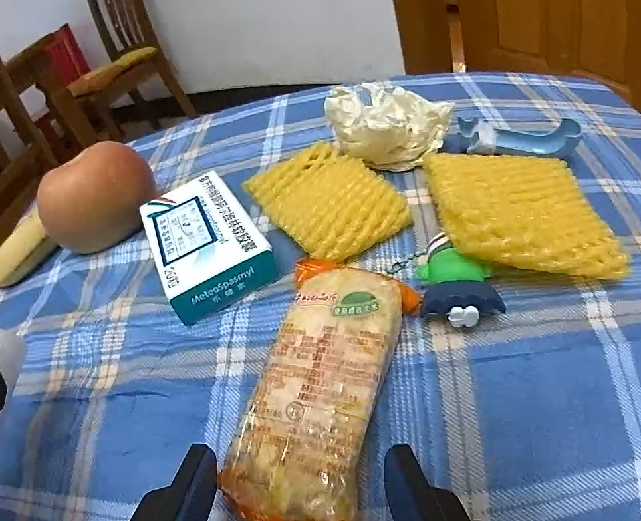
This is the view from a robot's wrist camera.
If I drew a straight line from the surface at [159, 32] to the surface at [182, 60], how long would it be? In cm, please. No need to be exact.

Approx. 19 cm

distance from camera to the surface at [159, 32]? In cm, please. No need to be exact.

Approx. 156 cm

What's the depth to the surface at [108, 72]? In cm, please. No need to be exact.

Approx. 135 cm

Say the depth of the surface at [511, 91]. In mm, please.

Approx. 286 mm

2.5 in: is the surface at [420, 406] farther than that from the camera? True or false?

True

